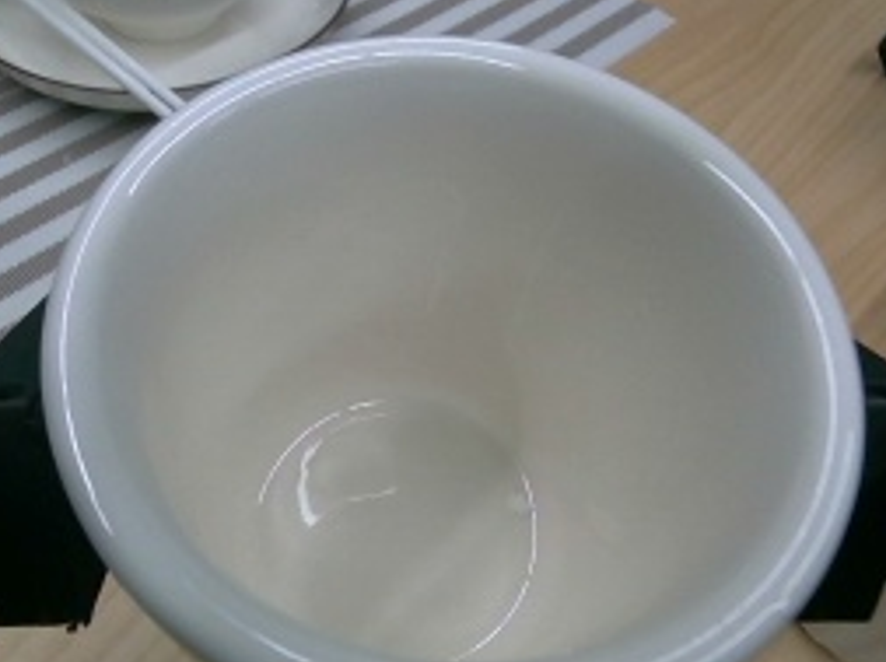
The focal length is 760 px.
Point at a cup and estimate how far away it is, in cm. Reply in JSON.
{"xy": [457, 394], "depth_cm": 12.5}
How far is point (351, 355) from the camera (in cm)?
12.1
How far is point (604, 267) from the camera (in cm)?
10.0
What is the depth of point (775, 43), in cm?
40.0
